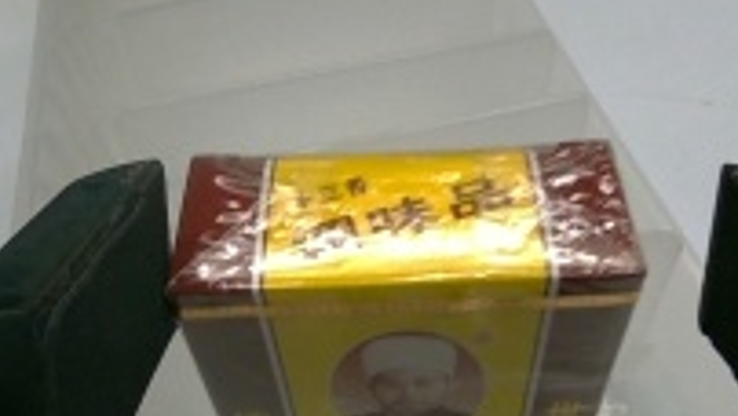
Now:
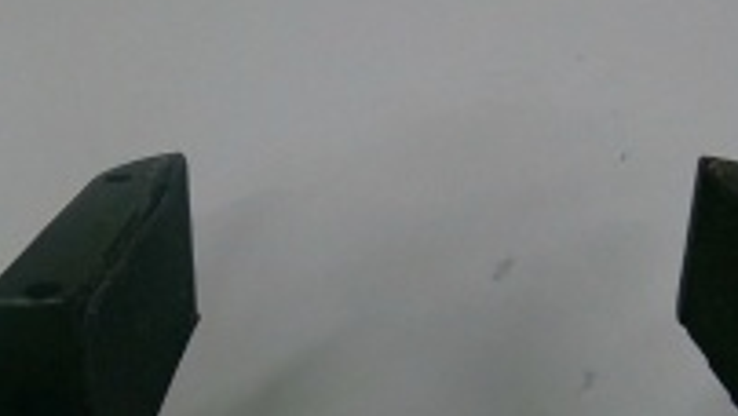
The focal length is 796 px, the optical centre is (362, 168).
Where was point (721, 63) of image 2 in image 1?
out of view
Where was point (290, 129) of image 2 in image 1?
out of view
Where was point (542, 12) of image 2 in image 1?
out of view
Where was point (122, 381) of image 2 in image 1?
on the gripper
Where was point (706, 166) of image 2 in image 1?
on the gripper
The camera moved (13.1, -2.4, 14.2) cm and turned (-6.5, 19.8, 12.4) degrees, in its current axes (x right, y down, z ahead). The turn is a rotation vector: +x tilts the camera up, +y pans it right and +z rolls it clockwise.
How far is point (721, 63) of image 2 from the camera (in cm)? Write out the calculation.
In image 1: out of view, so can't triangulate
Depth ≈ 16.7 cm
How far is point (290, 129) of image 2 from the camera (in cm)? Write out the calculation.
In image 1: out of view, so can't triangulate
Depth ≈ 14.9 cm
